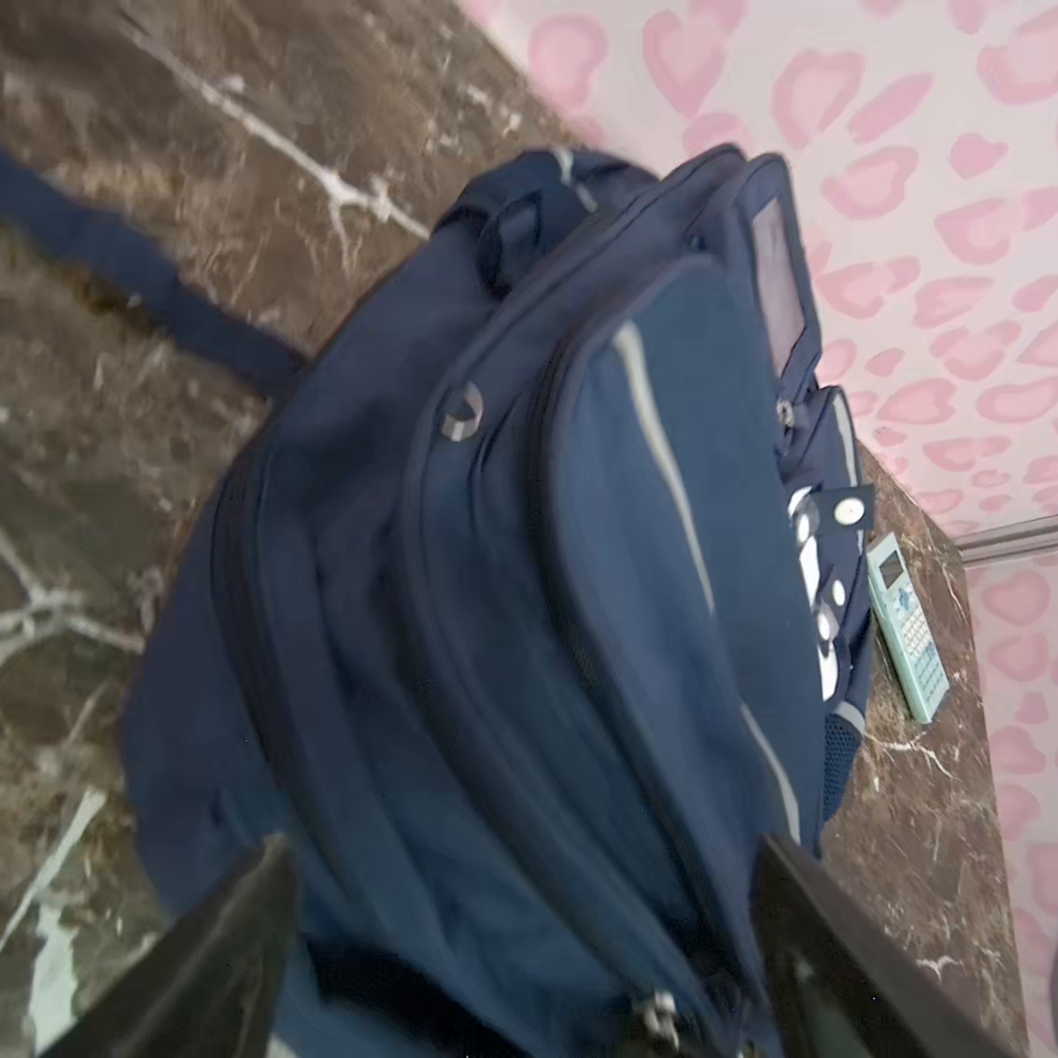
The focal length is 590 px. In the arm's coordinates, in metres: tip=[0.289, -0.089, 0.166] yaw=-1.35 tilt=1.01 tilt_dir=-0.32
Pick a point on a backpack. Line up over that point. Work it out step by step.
Backpack: pixel (515, 416)
Going straight down, the gripper lands at: (242, 805)
Error right in the image: about 0.018 m
Error up in the image: about 0.094 m
Image right, in the arm's axes = (cos(yaw), sin(yaw)) = (cos(-1.35), sin(-1.35)) = (0.219, -0.976)
Image up, in the arm's axes = (-sin(yaw), cos(yaw)) = (0.976, 0.219)
Move = error right * image right + error up * image up = 0.018 * (0.219, -0.976) + 0.094 * (0.976, 0.219) = (0.096, 0.003) m
Target = tip + move = (0.289, -0.089) + (0.096, 0.003) = (0.385, -0.086) m
Distance to move = sqrt(0.096^2 + 0.003^2) = 0.096 m
Already lined up (within 0.02 m)? 0.096 >= 0.02, so no
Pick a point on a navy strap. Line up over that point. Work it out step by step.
Navy strap: pixel (79, 233)
Going straight down, the gripper lands at: (242, 805)
Error right in the image: about -0.086 m
Error up in the image: about 0.184 m
Image right, in the arm's axes = (cos(yaw), sin(yaw)) = (cos(-1.35), sin(-1.35)) = (0.219, -0.976)
Image up, in the arm's axes = (-sin(yaw), cos(yaw)) = (0.976, 0.219)
Move = error right * image right + error up * image up = -0.086 * (0.219, -0.976) + 0.184 * (0.976, 0.219) = (0.161, 0.124) m
Target = tip + move = (0.289, -0.089) + (0.161, 0.124) = (0.450, 0.035) m
Distance to move = sqrt(0.161^2 + 0.124^2) = 0.203 m
Already lined up (within 0.02 m)? 0.203 >= 0.02, so no
